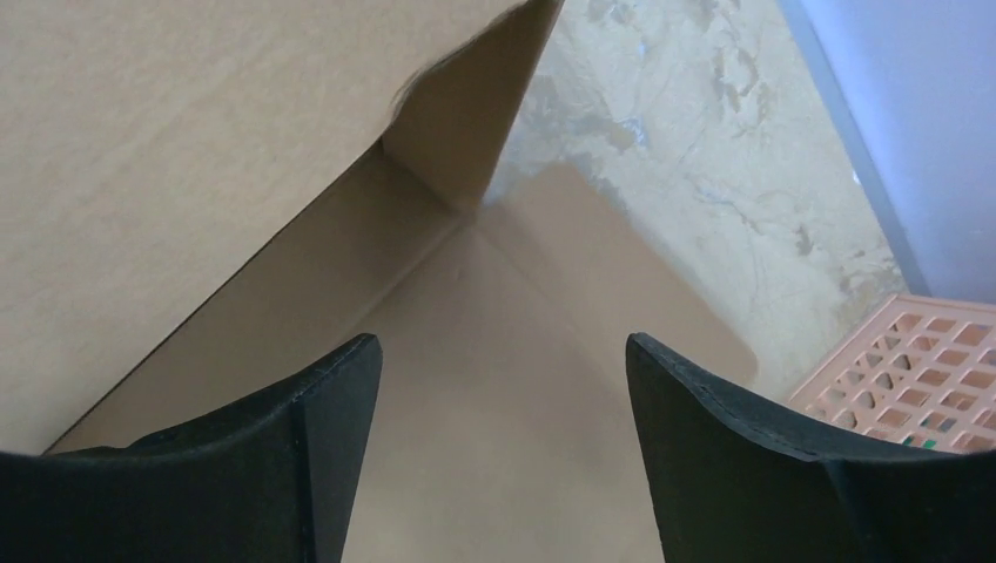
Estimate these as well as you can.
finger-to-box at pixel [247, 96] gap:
178 mm
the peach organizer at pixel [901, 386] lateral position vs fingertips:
260 mm to the right
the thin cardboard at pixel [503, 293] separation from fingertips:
139 mm
